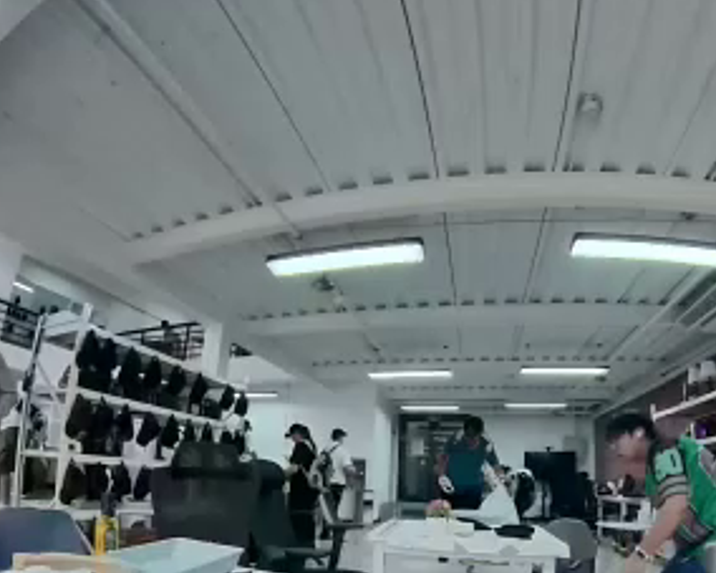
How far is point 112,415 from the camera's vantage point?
7.356ft

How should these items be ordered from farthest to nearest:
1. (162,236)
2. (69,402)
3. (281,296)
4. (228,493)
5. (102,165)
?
(281,296) → (162,236) → (102,165) → (69,402) → (228,493)

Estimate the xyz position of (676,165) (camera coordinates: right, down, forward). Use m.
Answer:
(1.925, -0.897, 2.060)

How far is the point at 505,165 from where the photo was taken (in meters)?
2.41

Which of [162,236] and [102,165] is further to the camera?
[162,236]

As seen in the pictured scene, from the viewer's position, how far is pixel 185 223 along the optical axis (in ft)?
10.38

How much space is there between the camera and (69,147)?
2321 mm

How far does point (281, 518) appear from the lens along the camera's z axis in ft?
5.85

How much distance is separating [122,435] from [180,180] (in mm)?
1852

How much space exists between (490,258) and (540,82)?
172.8cm

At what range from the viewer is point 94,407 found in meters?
2.15

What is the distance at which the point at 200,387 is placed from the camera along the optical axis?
3.25 metres

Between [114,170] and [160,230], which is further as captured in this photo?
[160,230]

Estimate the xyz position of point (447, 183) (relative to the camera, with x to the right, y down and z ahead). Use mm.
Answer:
(567, -685, 2546)

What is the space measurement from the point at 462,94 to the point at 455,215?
40.42 inches

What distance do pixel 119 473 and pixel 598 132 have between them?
12.098 feet

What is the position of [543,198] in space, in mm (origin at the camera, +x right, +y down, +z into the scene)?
(1132, -599, 2344)

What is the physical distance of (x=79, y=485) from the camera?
1850 mm

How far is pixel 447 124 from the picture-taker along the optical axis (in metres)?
2.21

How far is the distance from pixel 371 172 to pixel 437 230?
2.581 ft

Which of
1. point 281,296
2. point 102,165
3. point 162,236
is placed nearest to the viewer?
point 102,165

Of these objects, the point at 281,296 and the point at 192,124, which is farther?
the point at 281,296

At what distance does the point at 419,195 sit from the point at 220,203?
4.814ft
